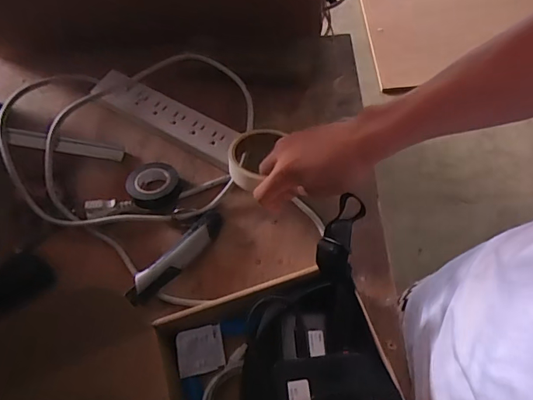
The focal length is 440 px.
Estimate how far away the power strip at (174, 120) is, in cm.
59.8
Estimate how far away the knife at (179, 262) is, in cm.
52.2
